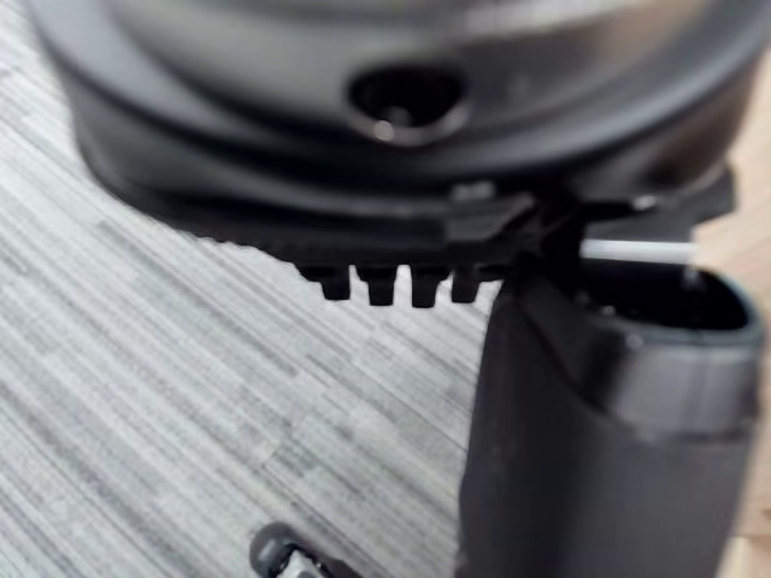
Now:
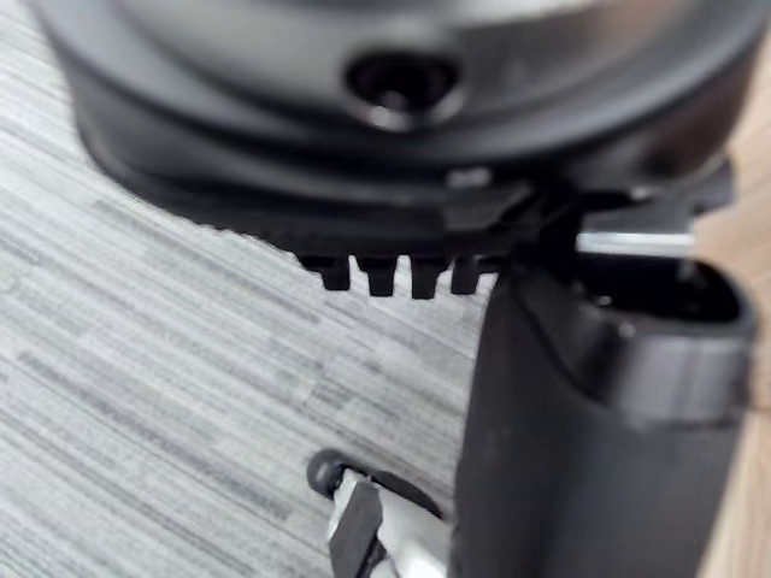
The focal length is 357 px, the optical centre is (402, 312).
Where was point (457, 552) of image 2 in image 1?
on the gripper
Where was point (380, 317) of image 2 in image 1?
[360, 378]
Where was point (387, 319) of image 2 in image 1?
[367, 382]
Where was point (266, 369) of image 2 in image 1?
[231, 419]
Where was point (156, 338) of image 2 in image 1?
[122, 369]
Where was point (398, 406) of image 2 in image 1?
[364, 482]
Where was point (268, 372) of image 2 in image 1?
[231, 423]
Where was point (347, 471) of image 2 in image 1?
[295, 553]
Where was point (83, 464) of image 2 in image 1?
[11, 496]
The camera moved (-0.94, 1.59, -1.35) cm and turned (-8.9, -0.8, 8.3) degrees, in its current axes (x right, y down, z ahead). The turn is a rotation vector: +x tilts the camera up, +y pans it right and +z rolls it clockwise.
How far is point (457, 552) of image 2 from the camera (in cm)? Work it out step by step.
Same point in image 1: it moves with the camera, so can't triangulate
Depth by eye ≈ 7.0 cm
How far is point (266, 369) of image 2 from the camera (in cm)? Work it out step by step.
Same point in image 1: (231, 419)
Lens distortion: small
Without the rotation = (231, 419) rotated by (8.9, 0.8, -8.3) degrees = (256, 382)
Disparity in y = 382 − 369 = 13 px
Pixels from centre = 382 − 312 = 70 px
Depth = (focal length × move down − pixels from centre × move ahead) / disparity = (357 × 1.59 − 70 × (-1.35)) / 13 = (567.63 − (-94.5)) / 13 = 662.13 / 13 = 50.9 cm
